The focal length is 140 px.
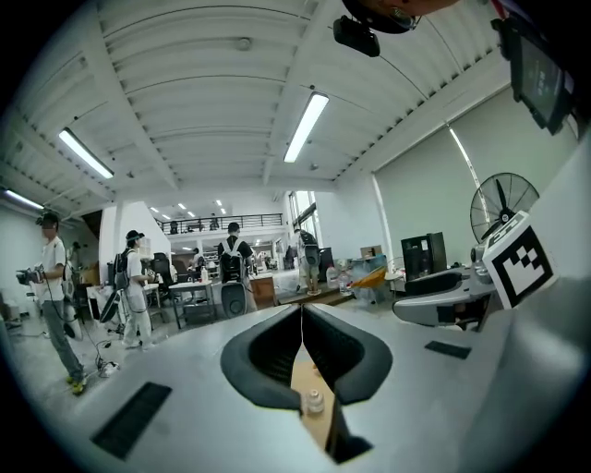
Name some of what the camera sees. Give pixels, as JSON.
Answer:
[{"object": "container", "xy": [316, 402]}]

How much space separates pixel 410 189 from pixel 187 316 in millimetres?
4496

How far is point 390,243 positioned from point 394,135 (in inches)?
75.97

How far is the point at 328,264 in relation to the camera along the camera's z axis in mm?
3437

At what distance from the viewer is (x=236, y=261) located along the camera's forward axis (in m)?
1.594

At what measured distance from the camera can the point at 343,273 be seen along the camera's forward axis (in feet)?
8.594

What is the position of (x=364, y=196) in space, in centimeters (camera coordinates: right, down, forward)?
(140.7, -82.5, 271.5)

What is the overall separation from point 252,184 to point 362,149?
2.297 metres

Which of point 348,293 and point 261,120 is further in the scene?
point 348,293

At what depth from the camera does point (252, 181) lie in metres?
2.754

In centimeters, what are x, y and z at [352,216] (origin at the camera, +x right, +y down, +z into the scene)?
(128.9, -44.3, 313.3)

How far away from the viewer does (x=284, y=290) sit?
2985 mm

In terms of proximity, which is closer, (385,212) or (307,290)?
(385,212)

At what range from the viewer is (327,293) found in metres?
2.639

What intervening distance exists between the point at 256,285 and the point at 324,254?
187.6 cm

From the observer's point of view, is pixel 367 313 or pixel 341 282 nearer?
pixel 367 313

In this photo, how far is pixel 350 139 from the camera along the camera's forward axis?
201.3 cm

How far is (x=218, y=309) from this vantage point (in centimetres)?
221.3
